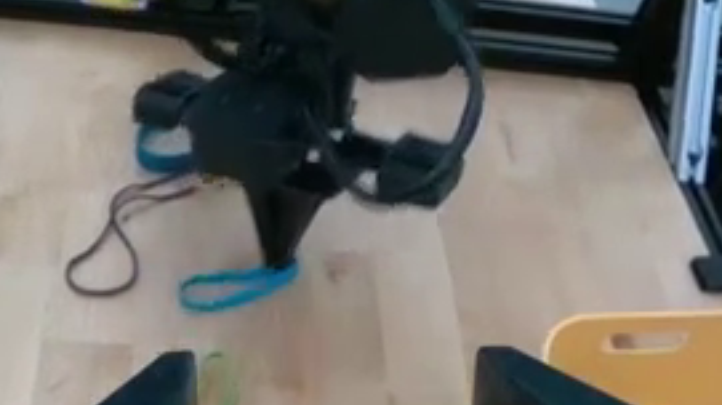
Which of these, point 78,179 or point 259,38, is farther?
point 78,179

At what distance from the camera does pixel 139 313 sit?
470 millimetres

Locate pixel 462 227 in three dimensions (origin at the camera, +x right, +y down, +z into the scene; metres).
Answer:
(0.064, 0.017, 0.574)

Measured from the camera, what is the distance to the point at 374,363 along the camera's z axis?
48.3cm

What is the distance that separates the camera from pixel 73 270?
48.0 centimetres

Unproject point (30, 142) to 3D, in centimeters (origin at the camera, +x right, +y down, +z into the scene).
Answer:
(-21.5, -3.9, 54.1)

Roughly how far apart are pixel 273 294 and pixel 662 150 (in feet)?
1.11

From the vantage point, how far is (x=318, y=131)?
0.42m

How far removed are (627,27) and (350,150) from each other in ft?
1.23

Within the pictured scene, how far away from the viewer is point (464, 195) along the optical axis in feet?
1.95

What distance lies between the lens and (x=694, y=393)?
18.92 inches

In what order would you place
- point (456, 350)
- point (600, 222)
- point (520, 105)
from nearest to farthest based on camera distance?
point (456, 350), point (600, 222), point (520, 105)

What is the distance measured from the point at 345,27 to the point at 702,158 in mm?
404

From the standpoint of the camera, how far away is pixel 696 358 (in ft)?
1.53

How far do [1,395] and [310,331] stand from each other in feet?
0.56

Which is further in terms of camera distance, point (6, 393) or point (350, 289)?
point (350, 289)

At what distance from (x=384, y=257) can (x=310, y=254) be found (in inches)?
1.85

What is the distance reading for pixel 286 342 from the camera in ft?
1.57

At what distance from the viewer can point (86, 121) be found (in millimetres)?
566

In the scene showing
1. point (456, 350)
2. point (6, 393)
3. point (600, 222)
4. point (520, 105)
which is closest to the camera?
point (6, 393)

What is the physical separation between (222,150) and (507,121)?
0.31 m

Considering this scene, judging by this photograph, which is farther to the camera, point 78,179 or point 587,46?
point 587,46

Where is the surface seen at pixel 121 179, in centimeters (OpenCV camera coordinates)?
(-15.3, -1.4, 53.6)
